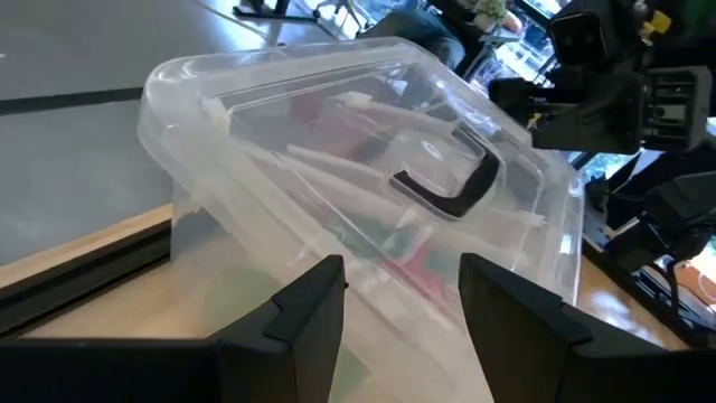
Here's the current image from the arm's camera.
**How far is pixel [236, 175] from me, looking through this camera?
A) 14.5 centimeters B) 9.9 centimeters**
A

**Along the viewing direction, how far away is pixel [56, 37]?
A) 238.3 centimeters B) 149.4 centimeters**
B

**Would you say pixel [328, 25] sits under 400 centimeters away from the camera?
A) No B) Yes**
B

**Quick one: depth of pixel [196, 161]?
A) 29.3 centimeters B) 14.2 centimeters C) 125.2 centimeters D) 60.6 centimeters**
B

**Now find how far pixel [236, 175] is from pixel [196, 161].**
1.6 centimeters.

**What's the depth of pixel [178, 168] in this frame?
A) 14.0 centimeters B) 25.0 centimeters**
A

